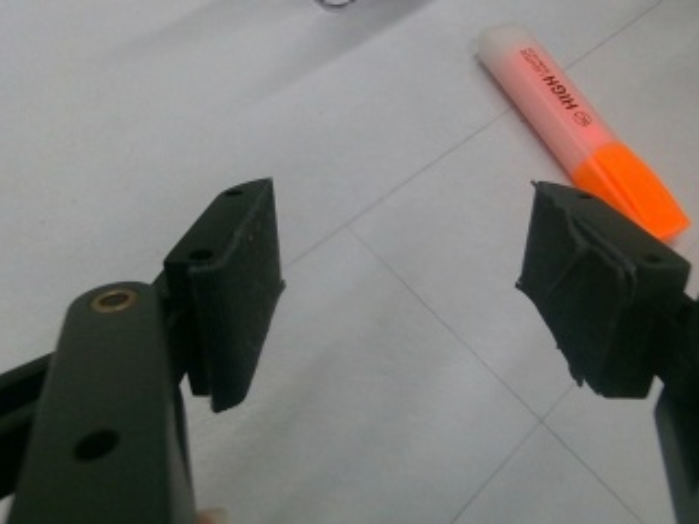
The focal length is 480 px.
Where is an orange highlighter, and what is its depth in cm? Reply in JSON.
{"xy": [610, 173], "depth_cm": 17.7}
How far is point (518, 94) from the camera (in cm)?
20.3
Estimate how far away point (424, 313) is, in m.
0.159
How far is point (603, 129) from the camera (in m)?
0.188
